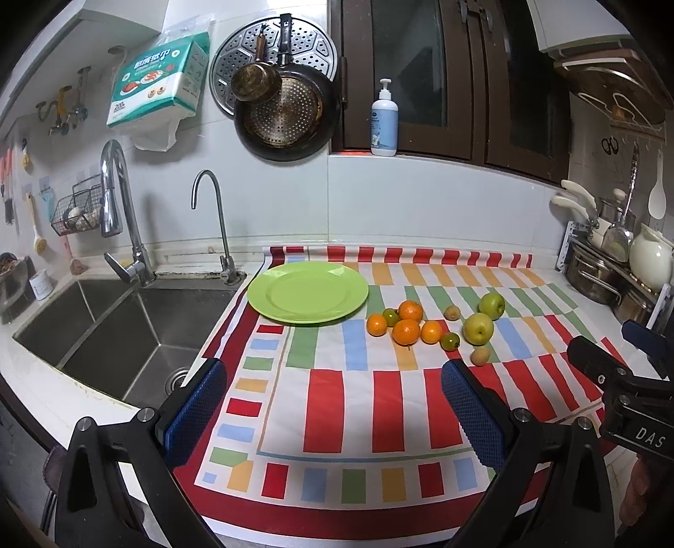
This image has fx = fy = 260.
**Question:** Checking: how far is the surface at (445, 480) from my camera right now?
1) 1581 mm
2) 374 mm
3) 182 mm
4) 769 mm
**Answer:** 3

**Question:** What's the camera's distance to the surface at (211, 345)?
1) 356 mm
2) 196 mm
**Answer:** 1

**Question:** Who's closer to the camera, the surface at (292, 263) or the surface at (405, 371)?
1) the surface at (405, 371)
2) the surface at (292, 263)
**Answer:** 1

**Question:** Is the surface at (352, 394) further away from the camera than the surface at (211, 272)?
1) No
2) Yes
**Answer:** 1

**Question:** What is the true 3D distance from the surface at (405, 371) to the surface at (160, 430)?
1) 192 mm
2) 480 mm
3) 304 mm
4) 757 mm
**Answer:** 3

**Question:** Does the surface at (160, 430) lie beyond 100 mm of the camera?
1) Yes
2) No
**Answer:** 2

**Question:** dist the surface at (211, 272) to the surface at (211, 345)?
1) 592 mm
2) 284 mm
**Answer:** 2

